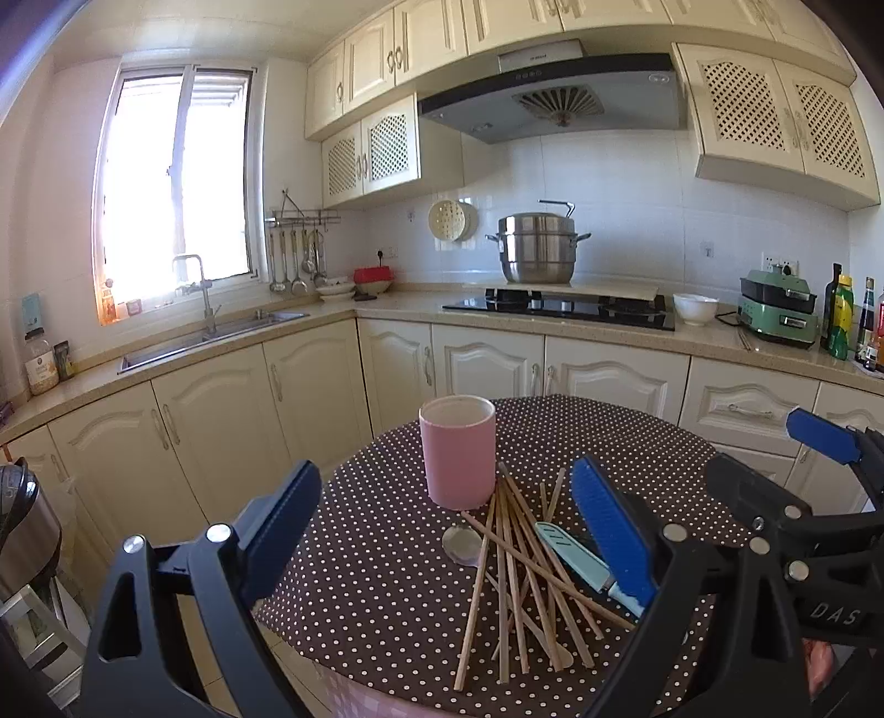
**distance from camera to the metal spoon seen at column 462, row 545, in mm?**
The camera is separated from the metal spoon seen at column 462, row 545 by 300 mm.

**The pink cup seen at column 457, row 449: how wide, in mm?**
Edge to edge, the pink cup seen at column 457, row 449 spans 77 mm.

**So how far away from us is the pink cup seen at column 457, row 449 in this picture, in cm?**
Seen from the camera, the pink cup seen at column 457, row 449 lies at a depth of 34.0 cm.

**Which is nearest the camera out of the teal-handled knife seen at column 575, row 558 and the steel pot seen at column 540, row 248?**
Looking at the teal-handled knife seen at column 575, row 558 and the steel pot seen at column 540, row 248, what sits nearer the lens is the teal-handled knife.

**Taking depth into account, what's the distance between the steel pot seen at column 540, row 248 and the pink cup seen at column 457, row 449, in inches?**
Going straight from the steel pot seen at column 540, row 248 to the pink cup seen at column 457, row 449 covers 36.6 in.

